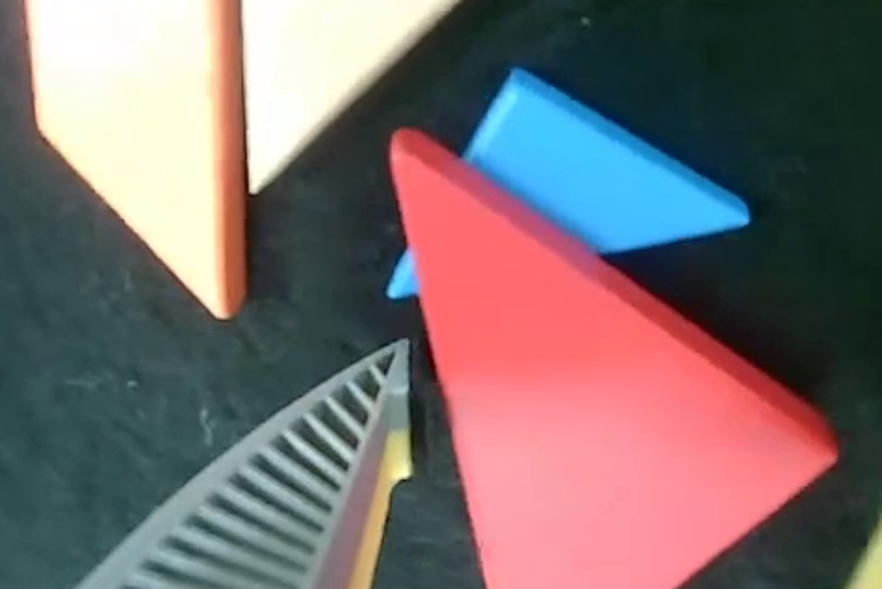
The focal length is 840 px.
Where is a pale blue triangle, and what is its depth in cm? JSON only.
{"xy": [615, 192], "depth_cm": 10.5}
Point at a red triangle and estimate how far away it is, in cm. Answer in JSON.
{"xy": [622, 445], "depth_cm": 11.4}
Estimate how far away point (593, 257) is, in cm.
10.9
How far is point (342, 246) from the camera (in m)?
0.12
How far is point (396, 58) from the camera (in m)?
0.11
